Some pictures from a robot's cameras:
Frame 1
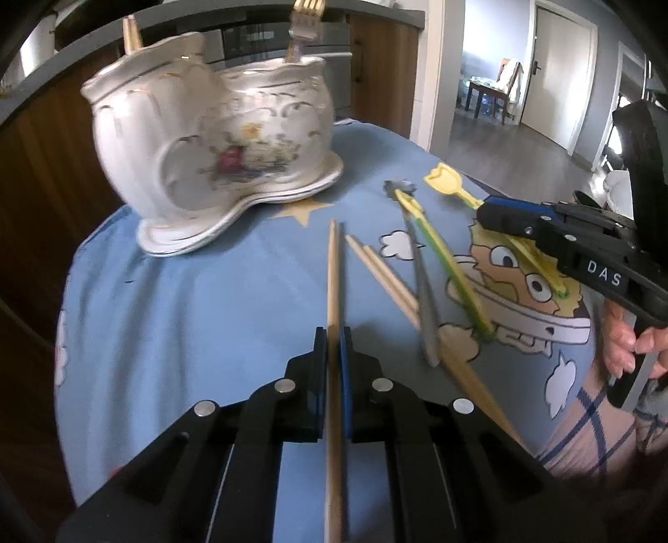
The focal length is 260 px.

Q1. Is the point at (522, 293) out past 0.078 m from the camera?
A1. Yes.

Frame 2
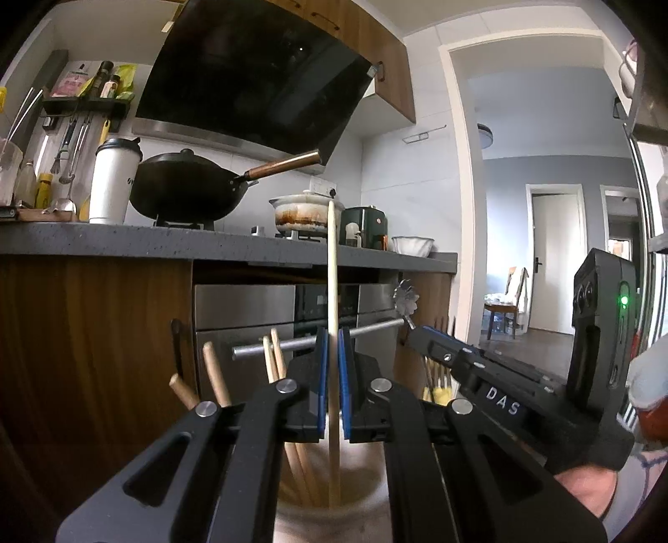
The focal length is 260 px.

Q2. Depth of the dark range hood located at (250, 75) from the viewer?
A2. 0.713 m.

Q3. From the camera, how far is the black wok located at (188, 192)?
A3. 0.501 m.

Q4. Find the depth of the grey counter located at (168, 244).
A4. 0.310 m.

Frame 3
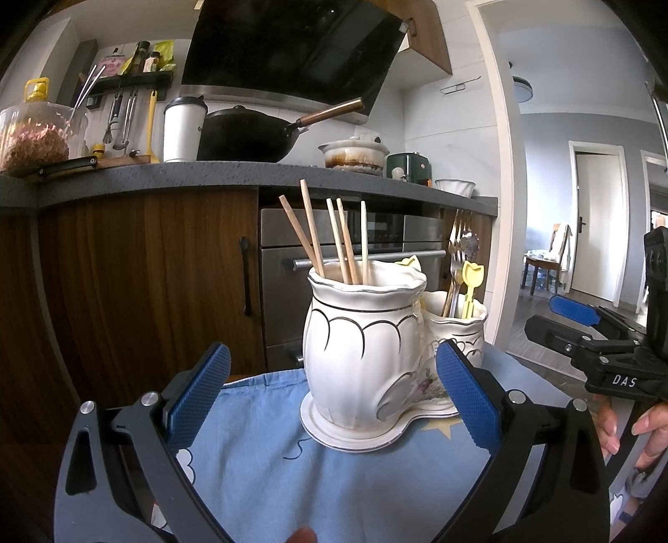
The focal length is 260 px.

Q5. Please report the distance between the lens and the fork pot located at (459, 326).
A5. 0.182 m.

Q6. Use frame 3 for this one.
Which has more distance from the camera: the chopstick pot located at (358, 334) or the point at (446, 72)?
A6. The point at (446, 72).

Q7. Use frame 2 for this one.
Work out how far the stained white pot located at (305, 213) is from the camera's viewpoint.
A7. 0.797 m.

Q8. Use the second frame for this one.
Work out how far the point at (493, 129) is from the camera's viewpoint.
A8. 2.421 m.

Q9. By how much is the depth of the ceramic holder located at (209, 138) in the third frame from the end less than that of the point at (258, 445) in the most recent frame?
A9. 0.055 m.

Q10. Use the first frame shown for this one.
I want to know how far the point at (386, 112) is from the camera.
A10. 0.821 m.

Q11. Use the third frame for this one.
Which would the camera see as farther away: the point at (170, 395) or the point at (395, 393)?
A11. The point at (395, 393).

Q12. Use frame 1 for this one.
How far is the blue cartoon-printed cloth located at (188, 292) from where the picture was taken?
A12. 0.153 m.

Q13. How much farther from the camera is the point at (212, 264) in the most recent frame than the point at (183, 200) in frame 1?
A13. 0.295 m.

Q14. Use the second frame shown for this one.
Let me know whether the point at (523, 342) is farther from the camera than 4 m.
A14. No.

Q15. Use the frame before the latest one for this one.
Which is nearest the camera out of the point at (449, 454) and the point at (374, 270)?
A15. The point at (449, 454).

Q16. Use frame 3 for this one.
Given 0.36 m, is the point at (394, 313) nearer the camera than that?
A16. Yes.

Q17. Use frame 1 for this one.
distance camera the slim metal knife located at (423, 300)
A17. 0.146 m.

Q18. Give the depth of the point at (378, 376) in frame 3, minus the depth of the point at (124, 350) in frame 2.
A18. -0.130 m.

